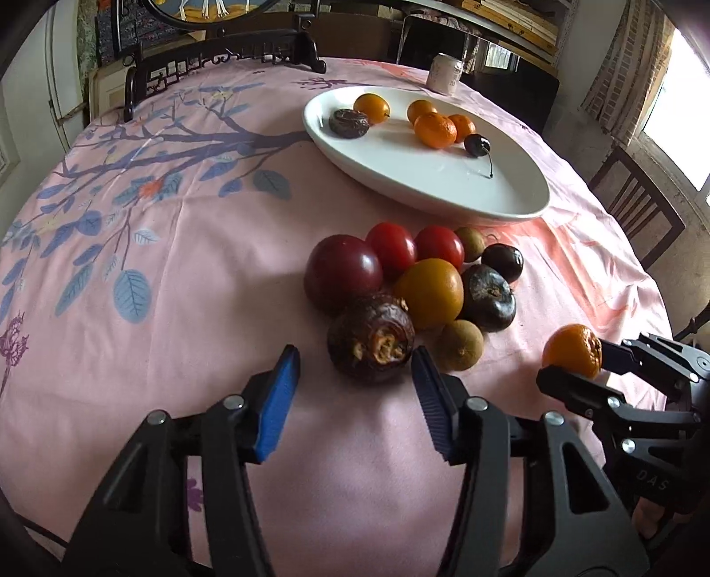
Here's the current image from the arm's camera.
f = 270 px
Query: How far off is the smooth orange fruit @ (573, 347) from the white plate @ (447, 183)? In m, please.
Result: 0.170
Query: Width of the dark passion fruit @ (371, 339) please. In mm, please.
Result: 38
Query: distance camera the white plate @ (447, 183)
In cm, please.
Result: 22.0
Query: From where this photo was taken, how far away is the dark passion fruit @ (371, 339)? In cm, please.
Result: 10.8
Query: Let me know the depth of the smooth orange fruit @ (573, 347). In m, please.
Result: 0.106
